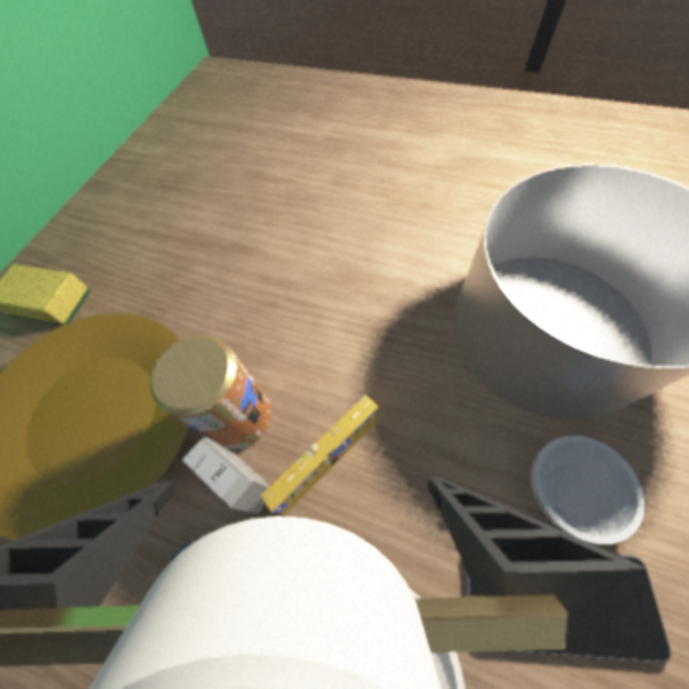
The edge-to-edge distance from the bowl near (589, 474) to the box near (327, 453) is 5in.
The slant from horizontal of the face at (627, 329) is 0 deg.
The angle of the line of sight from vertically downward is 28 deg.
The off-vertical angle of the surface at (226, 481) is 90 deg.
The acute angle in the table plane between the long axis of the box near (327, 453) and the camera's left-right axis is 44 deg.
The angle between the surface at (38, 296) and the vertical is 90 deg.
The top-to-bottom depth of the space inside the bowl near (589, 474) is 1in.
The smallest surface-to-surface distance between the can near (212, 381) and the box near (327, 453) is 2in.
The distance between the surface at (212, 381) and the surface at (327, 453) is 4in.
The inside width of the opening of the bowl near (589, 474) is 3in.
